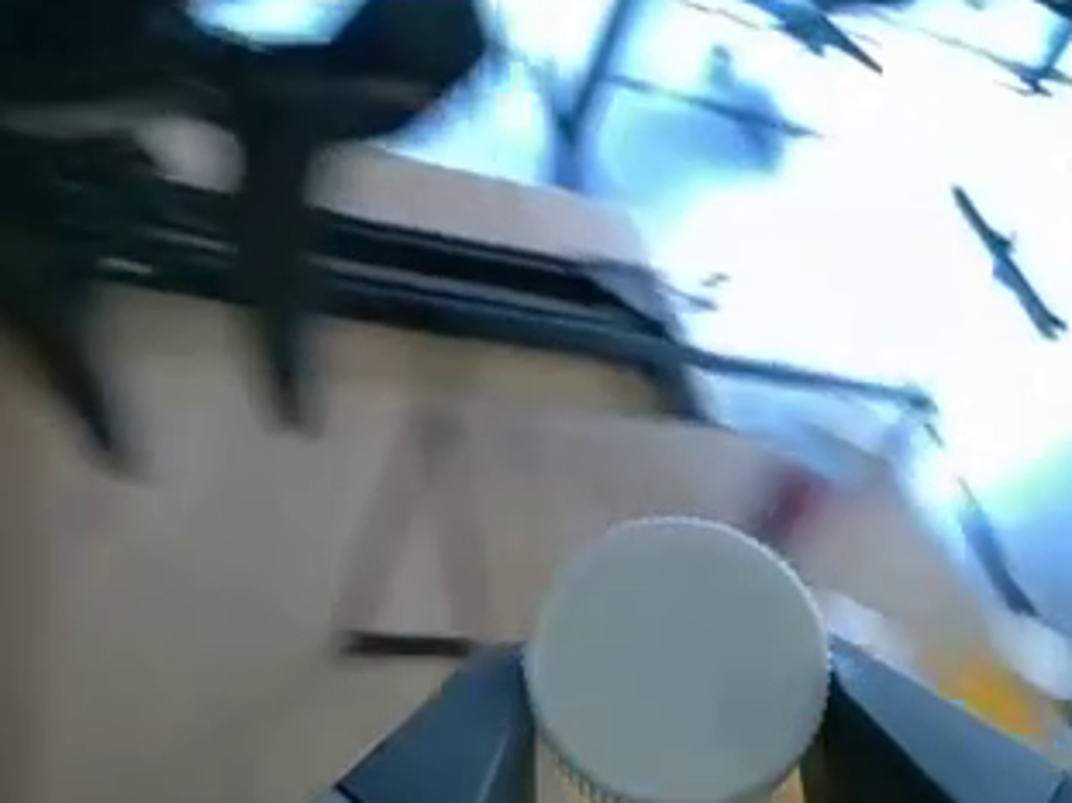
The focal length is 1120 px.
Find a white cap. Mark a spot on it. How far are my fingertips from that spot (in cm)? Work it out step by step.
Where the fingertips would meet: pixel (682, 683), depth ≈ 10.9 cm
White cap: pixel (677, 646), depth ≈ 9.5 cm
Ahead = object depth − fingertip depth = 9.5 − 10.9 = -1.4 cm
Right of the fingertips ≈ -0.2 cm
Down from the fingertips ≈ -0.6 cm
Total distance = √(ahead² + right² + down²) = √((-1.4)² + (-0.2)² + (-0.6)²) = 1.5 cm
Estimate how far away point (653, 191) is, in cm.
265.5
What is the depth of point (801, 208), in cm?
288.9
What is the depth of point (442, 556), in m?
0.531
